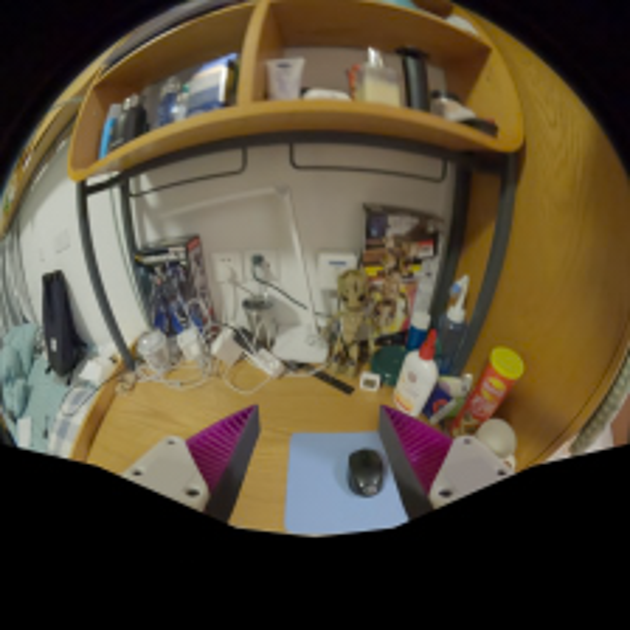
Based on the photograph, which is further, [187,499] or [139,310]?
[139,310]

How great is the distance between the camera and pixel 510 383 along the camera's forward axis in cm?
27.8

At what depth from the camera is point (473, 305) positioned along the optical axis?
0.480 metres

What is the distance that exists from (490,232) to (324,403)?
519mm

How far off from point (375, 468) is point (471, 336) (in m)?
0.348

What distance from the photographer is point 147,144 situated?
22.7cm

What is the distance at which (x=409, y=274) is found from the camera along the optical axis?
550mm

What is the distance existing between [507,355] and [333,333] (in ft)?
1.350

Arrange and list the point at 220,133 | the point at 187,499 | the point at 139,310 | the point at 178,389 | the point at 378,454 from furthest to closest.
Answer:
the point at 139,310
the point at 178,389
the point at 378,454
the point at 220,133
the point at 187,499

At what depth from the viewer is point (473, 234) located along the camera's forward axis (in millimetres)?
468

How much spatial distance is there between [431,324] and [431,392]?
21.7 centimetres

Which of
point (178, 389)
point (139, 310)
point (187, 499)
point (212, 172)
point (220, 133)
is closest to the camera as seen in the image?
point (187, 499)

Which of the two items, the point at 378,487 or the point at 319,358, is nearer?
the point at 378,487

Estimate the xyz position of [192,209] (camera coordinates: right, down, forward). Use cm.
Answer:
(-32.0, -27.2, 54.1)

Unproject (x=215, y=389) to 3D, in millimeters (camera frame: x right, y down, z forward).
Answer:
(-240, 180, 536)

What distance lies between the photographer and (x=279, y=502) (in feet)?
1.050

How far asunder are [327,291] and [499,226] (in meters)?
0.448

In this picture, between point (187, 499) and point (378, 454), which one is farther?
point (378, 454)

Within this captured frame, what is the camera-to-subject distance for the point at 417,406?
0.439m

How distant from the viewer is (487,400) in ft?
1.038

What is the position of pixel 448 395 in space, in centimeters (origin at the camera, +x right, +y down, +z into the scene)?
(29.4, 17.9, 46.6)

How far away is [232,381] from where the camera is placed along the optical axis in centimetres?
56.1

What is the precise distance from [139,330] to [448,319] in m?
1.018
